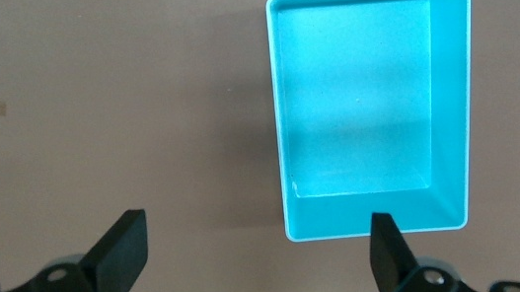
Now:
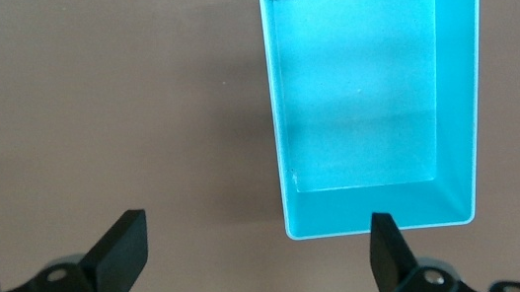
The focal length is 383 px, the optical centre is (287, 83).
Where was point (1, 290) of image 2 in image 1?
on the gripper
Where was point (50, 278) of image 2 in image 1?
on the gripper
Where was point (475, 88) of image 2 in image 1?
[467, 97]
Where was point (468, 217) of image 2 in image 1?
[461, 222]
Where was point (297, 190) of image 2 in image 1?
[297, 196]
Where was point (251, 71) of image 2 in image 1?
[255, 79]
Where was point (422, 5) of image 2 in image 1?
[418, 19]
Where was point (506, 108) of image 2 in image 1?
[498, 119]
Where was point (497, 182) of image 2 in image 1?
[490, 191]
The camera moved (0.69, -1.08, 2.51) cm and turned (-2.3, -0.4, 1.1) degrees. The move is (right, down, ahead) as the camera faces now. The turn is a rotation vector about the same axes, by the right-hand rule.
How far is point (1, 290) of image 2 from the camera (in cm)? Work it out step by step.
Match in image 1: it moves with the camera, so can't triangulate
Depth by eye ≈ 61.6 cm
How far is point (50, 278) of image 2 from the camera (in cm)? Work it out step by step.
Match in image 1: it moves with the camera, so can't triangulate
Depth by eye ≈ 10.4 cm
